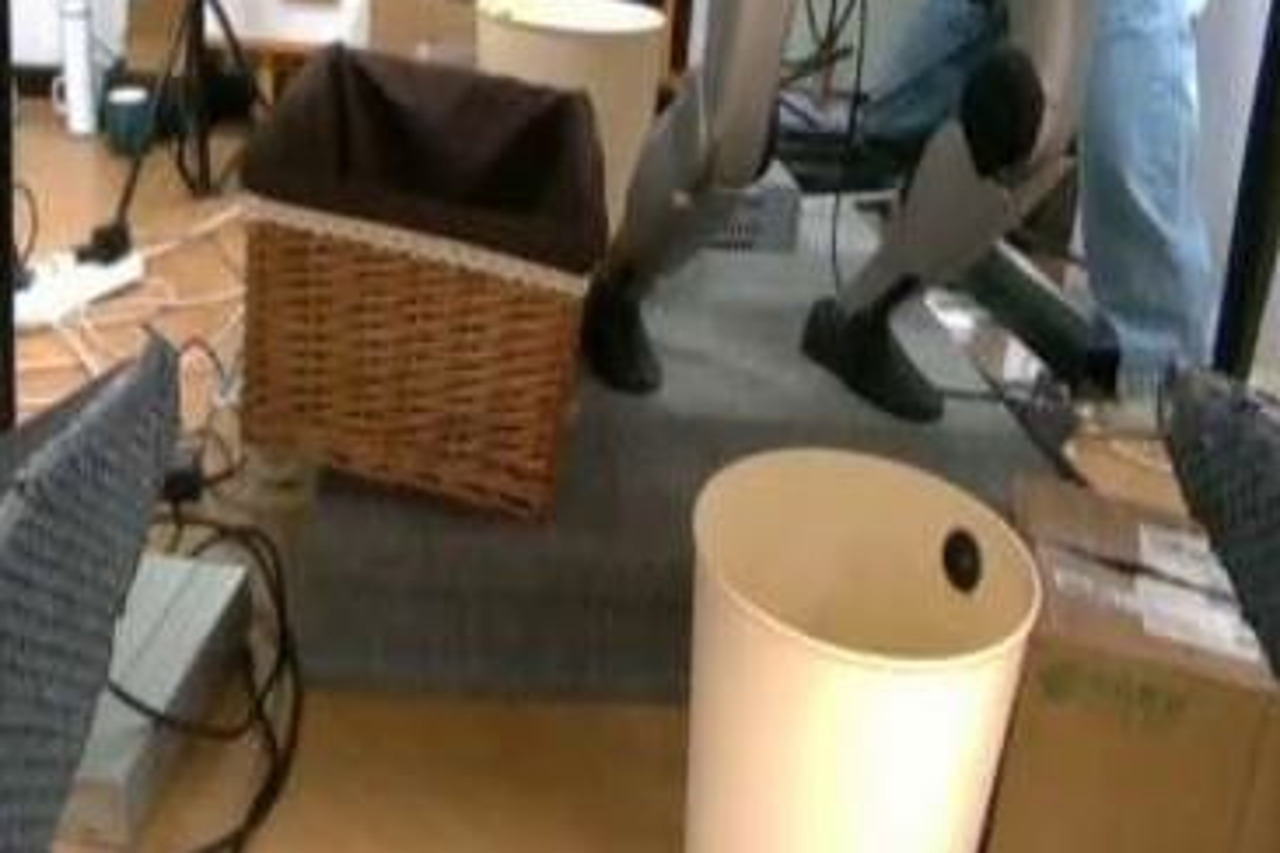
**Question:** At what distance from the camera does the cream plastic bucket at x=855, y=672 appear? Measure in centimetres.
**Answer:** 66.1 centimetres or so.

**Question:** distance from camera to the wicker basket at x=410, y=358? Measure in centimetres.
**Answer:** Maybe 102.1 centimetres.

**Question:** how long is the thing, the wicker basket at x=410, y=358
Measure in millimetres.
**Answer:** Roughly 291 millimetres.

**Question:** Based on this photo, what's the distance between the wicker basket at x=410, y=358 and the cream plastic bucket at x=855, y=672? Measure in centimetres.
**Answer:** About 49.0 centimetres apart.

